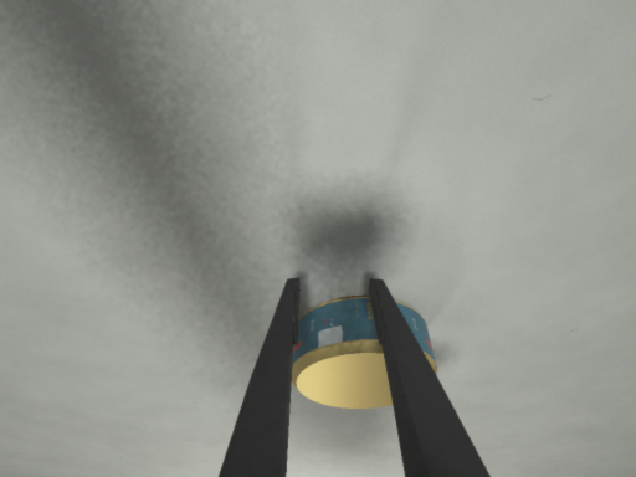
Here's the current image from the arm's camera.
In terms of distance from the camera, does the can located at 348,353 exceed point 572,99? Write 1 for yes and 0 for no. 1
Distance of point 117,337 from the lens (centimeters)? Depth: 23.4 cm.
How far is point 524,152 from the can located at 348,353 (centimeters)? About 11.8 cm, straight-line.
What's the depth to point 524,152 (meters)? That's 0.133 m.
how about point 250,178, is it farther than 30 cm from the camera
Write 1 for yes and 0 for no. 0
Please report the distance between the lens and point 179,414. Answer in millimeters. The camera is 338 mm from point 179,414.
